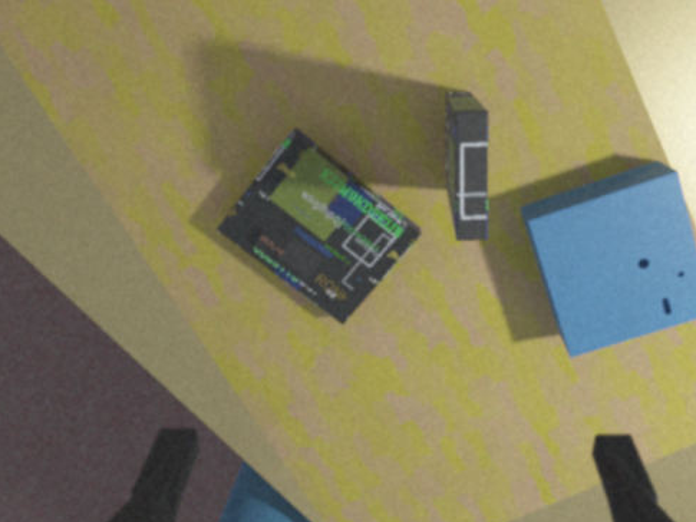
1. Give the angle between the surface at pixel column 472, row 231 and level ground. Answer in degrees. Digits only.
1
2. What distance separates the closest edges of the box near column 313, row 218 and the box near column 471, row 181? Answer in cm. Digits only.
3.6
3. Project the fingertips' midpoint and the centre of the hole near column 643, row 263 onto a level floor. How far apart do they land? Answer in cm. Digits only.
18.4
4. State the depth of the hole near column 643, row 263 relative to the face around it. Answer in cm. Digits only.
1.0
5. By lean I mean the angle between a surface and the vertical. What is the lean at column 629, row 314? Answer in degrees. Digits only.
90
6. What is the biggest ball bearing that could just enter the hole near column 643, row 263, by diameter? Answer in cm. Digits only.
0.8
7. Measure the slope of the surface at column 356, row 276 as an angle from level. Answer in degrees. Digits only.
0
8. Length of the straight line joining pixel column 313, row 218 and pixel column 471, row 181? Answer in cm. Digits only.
17.0
